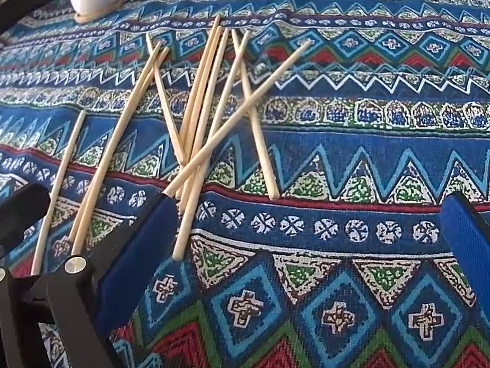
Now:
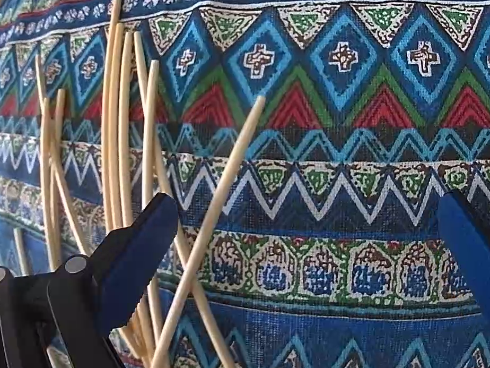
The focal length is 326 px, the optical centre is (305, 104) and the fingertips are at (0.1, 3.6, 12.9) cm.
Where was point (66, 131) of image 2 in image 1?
[164, 65]
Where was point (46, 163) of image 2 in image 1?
[146, 74]
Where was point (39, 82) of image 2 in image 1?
[150, 41]
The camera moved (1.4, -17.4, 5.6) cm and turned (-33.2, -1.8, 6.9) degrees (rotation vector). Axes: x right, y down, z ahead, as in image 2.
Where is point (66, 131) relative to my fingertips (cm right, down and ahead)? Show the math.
In image 1: (164, 65)
Lens distortion: large, but it has little effect on this depth
Without the rotation = (164, 65) rotated by (33.2, 1.8, -6.9) degrees = (122, -142)
Parallax in y = -142 - 131 = -273 px
Pixels from centre = -142 - 104 = -246 px
Depth = (focal length * move down - pixels from centre * move ahead) / parallax = (326 * (-17.4) - (-246) * 5.6) / (-273) = (-5672.4 - (-1377.6)) / (-273) = -4294.8 / (-273) = 15.7 cm
Right of the camera ≈ -14.4 cm
Down from the camera ≈ 1.6 cm
Offset = (right, down, depth) - fingertips = (-14.4, 1.6, 15.7) - (0.1, 3.6, 12.9) = (-14.5, -2.0, 2.8) cm
Is that point where the fingertips would close? no
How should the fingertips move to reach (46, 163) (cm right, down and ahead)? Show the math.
In image 1: (146, 74)
Lens distortion: too large to triangulate
Estimated depth ≈ 13.8 cm
Right of the camera ≈ -14.5 cm
Down from the camera ≈ 3.3 cm
Offset = (right, down, depth) - fingertips = (-14.5, 3.3, 13.8) - (0.1, 3.6, 12.9) = (-14.6, -0.3, 0.9) cm
Is that point where the fingertips would close? no
